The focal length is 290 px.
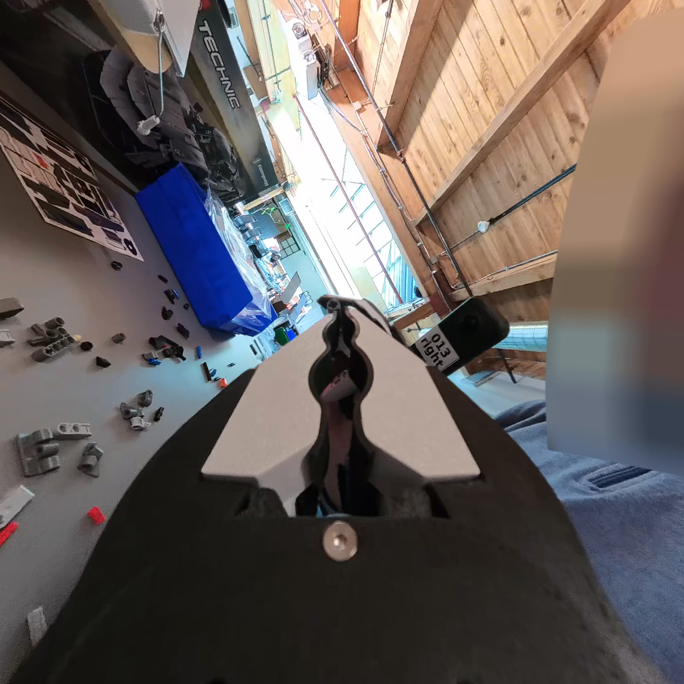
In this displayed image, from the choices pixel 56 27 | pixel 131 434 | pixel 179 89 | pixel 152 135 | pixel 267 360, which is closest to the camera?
pixel 267 360

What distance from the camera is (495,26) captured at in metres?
2.18

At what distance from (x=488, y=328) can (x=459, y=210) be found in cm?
400.7

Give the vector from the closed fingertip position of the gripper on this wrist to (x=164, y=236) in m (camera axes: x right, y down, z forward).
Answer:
(-0.310, -0.168, 0.349)

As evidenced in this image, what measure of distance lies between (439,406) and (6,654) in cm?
19.9

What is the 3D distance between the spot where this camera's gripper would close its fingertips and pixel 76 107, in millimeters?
540

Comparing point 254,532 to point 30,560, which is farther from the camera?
point 30,560

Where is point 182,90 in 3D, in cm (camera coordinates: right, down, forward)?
(-24.3, -38.4, 43.8)

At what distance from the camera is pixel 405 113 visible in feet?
12.10

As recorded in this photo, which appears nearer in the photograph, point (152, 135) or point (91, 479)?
point (91, 479)

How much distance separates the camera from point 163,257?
490 millimetres

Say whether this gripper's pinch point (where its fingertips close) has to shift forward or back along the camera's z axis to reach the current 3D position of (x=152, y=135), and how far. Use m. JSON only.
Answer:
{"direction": "forward", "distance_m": 0.321}

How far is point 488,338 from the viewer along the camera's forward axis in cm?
24.3

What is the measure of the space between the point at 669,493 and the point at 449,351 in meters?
0.17

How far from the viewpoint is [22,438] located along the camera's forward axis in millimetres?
157

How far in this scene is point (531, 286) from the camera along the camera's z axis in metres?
3.18

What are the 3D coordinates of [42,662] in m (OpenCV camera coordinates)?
(-0.042, 0.045, 0.040)

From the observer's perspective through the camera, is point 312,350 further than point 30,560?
No

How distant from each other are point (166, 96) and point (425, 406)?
602 mm

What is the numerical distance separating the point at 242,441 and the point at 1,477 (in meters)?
0.17

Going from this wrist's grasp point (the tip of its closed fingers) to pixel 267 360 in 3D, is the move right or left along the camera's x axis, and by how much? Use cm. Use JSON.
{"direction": "left", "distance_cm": 2.5}

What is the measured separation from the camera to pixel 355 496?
16.7 centimetres

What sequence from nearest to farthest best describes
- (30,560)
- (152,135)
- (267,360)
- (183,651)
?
1. (183,651)
2. (267,360)
3. (30,560)
4. (152,135)

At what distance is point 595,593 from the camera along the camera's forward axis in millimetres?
46

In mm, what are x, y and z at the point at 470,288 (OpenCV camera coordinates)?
(1653, -686, 3694)

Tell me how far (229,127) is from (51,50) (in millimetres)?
232

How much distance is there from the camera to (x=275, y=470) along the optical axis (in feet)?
0.21
